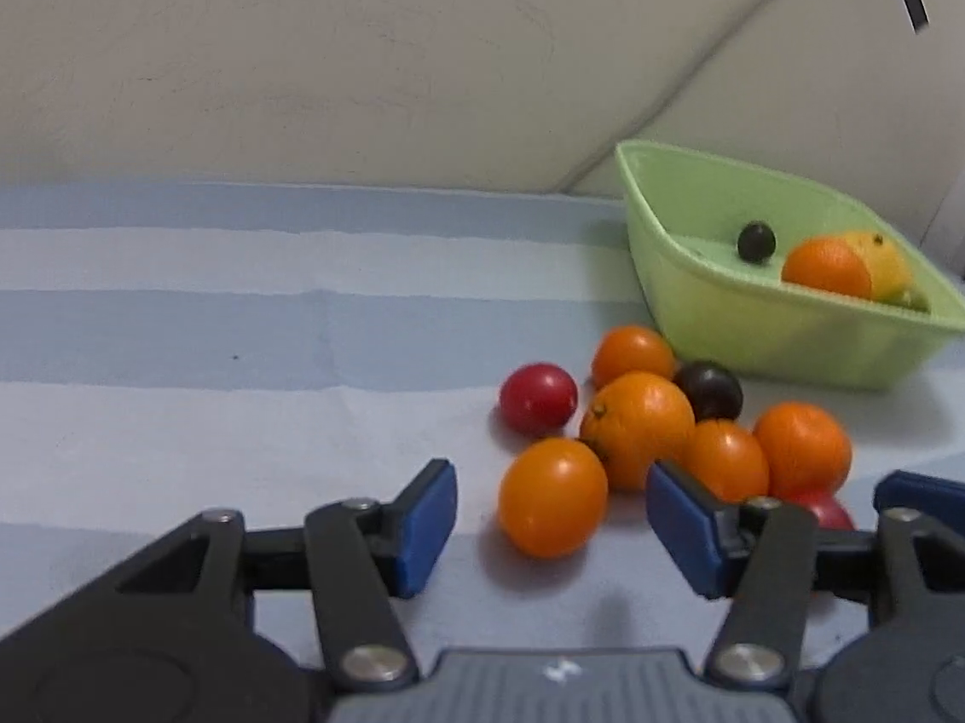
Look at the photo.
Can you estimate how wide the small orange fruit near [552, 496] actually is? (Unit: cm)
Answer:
It measures about 3.3 cm.
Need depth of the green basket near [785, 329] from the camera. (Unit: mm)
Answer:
Depth: 243 mm.
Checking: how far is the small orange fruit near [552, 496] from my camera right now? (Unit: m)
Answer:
The small orange fruit near [552, 496] sits about 0.160 m away.
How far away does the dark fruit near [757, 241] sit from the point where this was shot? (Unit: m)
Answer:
Estimated at 0.361 m.
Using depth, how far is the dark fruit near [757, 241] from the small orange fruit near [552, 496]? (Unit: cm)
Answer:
They're about 25.1 cm apart.
